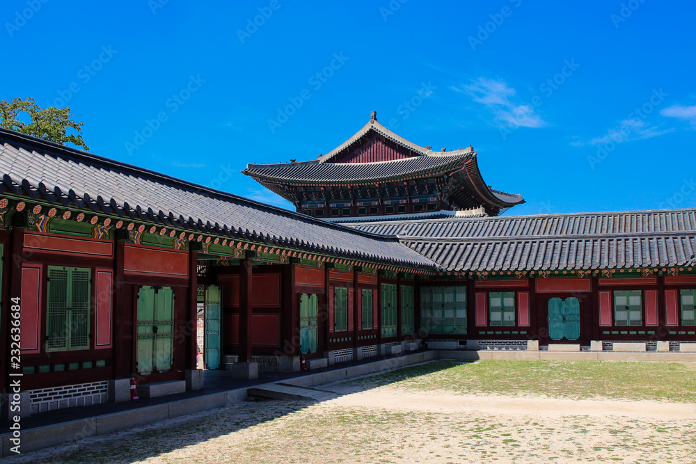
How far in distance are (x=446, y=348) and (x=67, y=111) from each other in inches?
897

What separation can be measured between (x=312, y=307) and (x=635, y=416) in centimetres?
902

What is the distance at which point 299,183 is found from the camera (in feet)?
119

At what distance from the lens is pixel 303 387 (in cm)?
1413

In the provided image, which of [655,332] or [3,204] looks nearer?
[3,204]

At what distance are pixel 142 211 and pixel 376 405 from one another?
576cm

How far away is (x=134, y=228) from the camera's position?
10.5 meters

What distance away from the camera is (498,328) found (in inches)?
934

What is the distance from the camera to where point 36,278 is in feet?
32.5

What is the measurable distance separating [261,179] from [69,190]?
29.3 meters

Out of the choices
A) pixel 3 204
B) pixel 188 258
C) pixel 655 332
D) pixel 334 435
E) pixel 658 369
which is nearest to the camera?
pixel 3 204

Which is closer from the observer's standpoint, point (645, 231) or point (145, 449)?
point (145, 449)

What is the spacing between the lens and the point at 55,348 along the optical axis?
1022 cm

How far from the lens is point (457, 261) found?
24.4 metres

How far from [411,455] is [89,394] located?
5638 millimetres

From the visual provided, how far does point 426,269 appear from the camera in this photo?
22.7m

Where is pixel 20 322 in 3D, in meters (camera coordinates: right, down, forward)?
(-4.87, 1.35, 9.61)

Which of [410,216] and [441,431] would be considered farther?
[410,216]

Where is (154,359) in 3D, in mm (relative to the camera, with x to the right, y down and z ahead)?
(-3683, 2429, 12320)

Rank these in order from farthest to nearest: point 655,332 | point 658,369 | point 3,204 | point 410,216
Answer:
point 410,216 > point 655,332 > point 658,369 > point 3,204

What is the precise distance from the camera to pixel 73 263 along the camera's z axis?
34.4 feet

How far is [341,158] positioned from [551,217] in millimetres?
14889

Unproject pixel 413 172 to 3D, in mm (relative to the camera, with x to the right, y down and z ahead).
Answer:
(3413, -3106, 33531)
